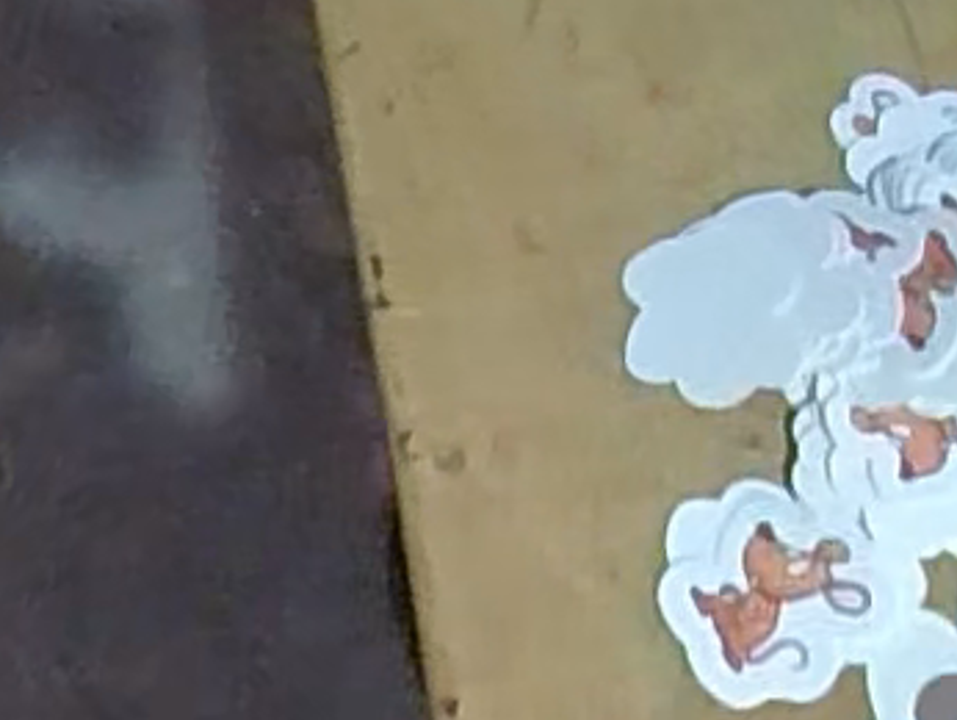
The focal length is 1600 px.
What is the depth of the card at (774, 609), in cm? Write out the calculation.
Endpoints: (657, 594), (923, 594)
Physical span ≈ 4.7 cm
Span in the image = 923 - 657 = 266 px
Depth = focal length · physical span / span in the image = 1600 · 4.7 / 266 = 28.3 cm
